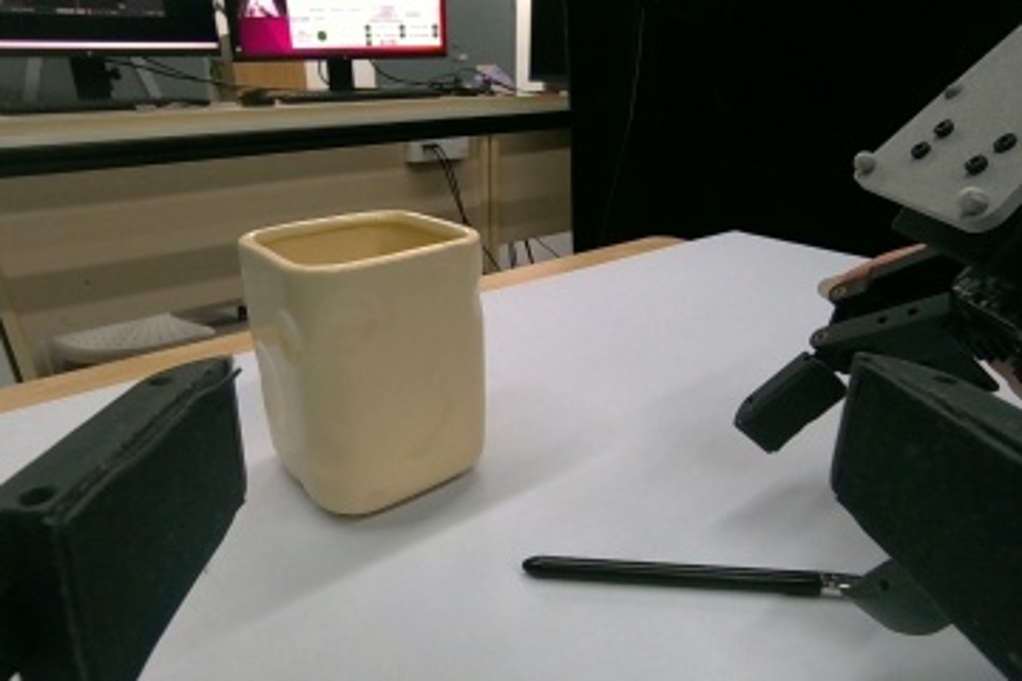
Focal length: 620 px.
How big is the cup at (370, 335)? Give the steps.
True size ≈ 13.3 cm
Opposite edges: (353, 213), (395, 503)
Apparent size = sqrt((395 - 353)^2 + (503 - 213)^2) = 293 px
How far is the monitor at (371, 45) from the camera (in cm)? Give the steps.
True size ≈ 61.6 cm
Opposite edges: (231, 45), (447, 45)
Apparent size = 447 - 231 = 216 px
Depth = focal length * true size / apparent size = 620 * 61.6 / 216 = 176.8 cm
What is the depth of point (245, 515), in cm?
26.0
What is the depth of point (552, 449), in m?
0.30
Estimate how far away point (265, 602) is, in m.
0.21
